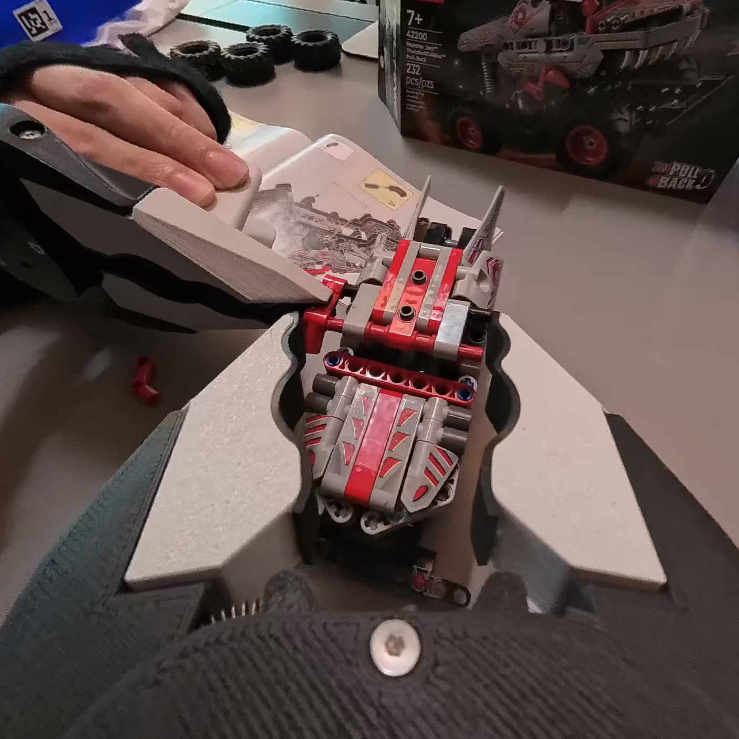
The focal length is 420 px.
How do pixel (221, 419) and pixel (624, 229) compare, which is closer to the camera?
a: pixel (624, 229)
b: pixel (221, 419)
-> b
How do pixel (335, 70) and pixel (13, 381) compare, which is closer to the camera?
a: pixel (13, 381)
b: pixel (335, 70)
-> a
How do pixel (55, 541) and pixel (545, 178) compare, which is closer to the camera?
a: pixel (545, 178)
b: pixel (55, 541)
-> b
Say the depth of pixel (81, 63).
a: 0.295 m
b: 0.169 m
-> b
How far is pixel (81, 63) located from pixel (545, 178)?
a: 0.534 m
b: 0.312 m
-> b
What's the straight distance from pixel (335, 70) over to pixel (221, 419)?
a: 3.507 m
b: 0.528 m
c: 1.866 m
d: 0.993 m
-> b
